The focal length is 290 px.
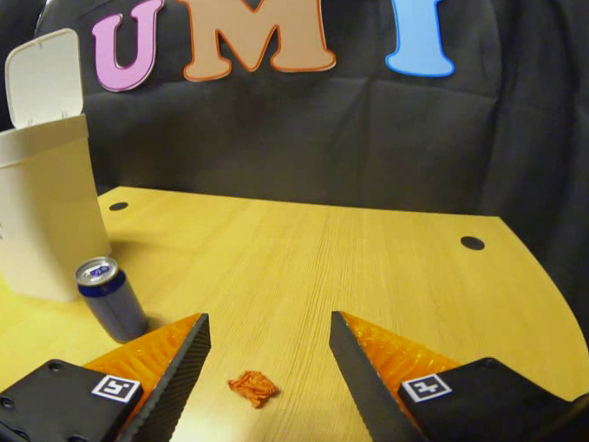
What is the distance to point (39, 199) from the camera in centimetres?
23.9

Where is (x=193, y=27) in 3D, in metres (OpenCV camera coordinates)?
(-0.229, -0.534, 0.512)

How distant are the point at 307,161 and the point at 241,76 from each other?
0.904 feet

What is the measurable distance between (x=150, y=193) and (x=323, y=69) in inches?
22.95

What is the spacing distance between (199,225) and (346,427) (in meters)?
0.483

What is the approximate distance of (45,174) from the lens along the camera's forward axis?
0.245 meters

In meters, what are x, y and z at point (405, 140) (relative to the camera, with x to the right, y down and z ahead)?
(0.255, -0.204, 0.593)

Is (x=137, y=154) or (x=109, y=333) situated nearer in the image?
(x=109, y=333)

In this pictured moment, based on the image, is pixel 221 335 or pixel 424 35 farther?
pixel 424 35

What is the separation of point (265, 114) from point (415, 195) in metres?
0.415

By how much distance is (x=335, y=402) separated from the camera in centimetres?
21.5

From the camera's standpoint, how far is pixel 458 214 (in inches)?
25.81

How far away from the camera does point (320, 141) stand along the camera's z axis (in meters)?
0.631

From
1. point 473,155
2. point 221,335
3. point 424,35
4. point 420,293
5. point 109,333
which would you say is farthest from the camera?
point 473,155

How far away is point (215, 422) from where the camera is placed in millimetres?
185

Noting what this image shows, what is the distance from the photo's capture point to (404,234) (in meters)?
0.541

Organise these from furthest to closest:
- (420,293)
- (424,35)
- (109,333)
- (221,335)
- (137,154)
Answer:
(137,154) > (424,35) > (420,293) > (221,335) > (109,333)

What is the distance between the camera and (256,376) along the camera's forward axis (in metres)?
0.241

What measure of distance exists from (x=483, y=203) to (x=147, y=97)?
36.80 inches

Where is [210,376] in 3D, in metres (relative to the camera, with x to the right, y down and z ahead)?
(-0.079, 0.176, 0.237)

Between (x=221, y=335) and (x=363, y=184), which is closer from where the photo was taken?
(x=221, y=335)

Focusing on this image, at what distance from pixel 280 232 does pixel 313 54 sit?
439 millimetres

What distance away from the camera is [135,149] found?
70.3cm
